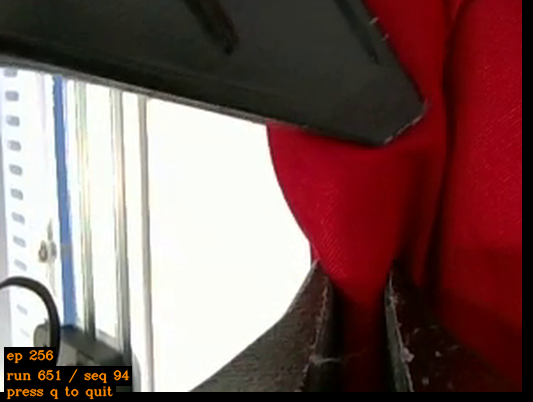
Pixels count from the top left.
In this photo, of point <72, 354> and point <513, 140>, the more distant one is point <72, 354>.
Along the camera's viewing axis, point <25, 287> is 0.331 metres out.
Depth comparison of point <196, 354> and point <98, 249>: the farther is point <98, 249>.
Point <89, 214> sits 0.281 metres from the camera.
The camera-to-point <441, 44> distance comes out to 0.128 metres.
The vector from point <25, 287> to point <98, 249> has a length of 0.073 metres.
